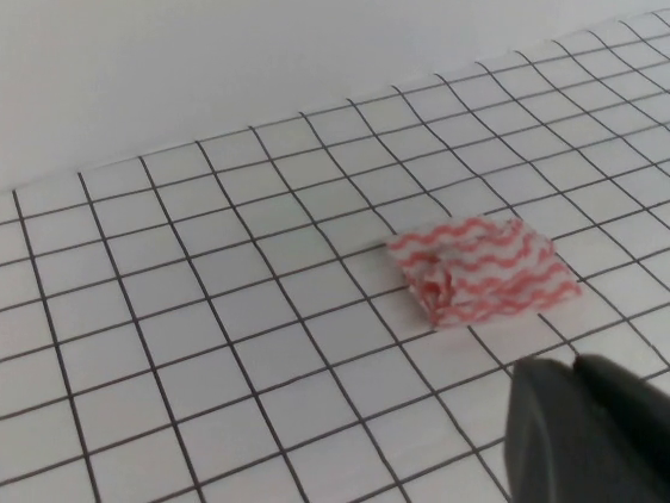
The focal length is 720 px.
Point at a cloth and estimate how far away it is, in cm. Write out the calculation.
Position in the image: (477, 269)
Endpoints: (408, 282), (555, 254)
Apparent size = sqrt((555 - 408)**2 + (282 - 254)**2) = 150 px
Physical size ~ 10.5 cm
Distance from the camera = focal length * physical size / apparent size = 720 * 10.5 / 150 = 50.4 cm
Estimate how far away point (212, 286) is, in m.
0.483
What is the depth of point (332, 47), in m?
0.590
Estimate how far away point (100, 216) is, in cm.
53.2
